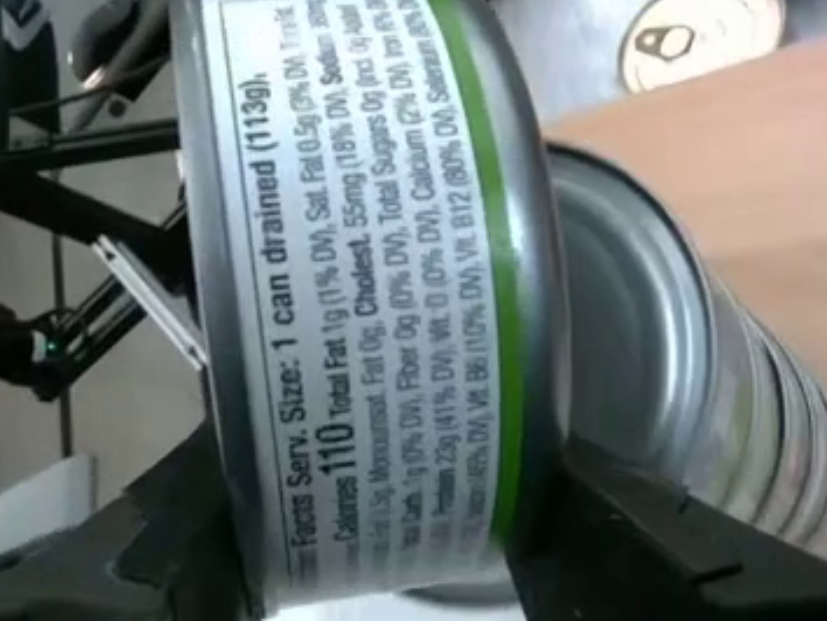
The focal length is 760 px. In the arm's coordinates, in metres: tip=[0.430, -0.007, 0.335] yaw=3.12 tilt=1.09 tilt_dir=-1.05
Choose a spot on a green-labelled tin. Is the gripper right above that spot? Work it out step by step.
Green-labelled tin: pixel (372, 274)
Spot straight below the gripper: (779, 581)
Offset right in the image ≈ 0.025 m (as if seen from straight overhead; perspective puts the point's pixel left of the landing spot)
Offset up in the image ≈ 0.003 m
Image right, in the arm's axes = (cos(yaw), sin(yaw)) = (cos(3.12), sin(3.12)) = (-1.000, 0.022)
Image up, in the arm's axes = (-sin(yaw), cos(yaw)) = (-0.022, -1.000)
Move = offset right × image right + offset up × image up = 0.025 × (-1.000, 0.022) + 0.003 × (-0.022, -1.000) = (-0.025, -0.002) m
Goal = tip + move = (0.430, -0.007) + (-0.025, -0.002) = (0.405, -0.009) m
Distance to move = √((-0.025)² + (-0.002)²) = 0.025 m
Lined up (within 0.02 m)? 0.025 ≥ 0.02, so no
